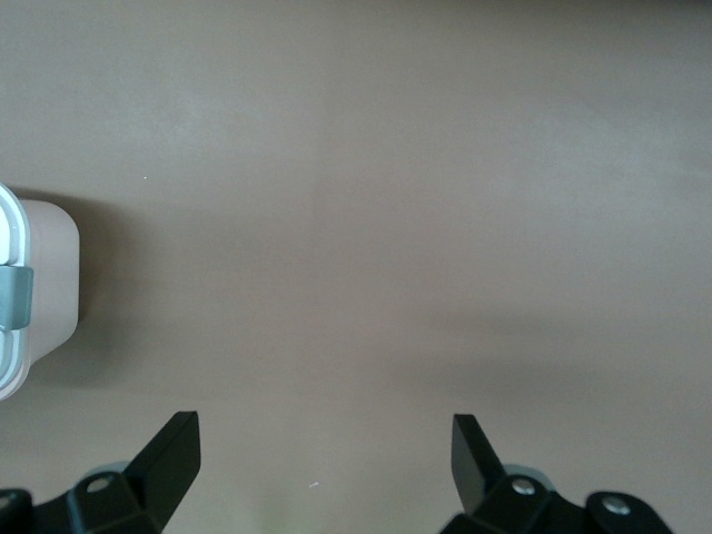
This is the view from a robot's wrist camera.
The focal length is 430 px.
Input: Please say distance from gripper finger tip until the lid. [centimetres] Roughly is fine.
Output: ~42 cm.
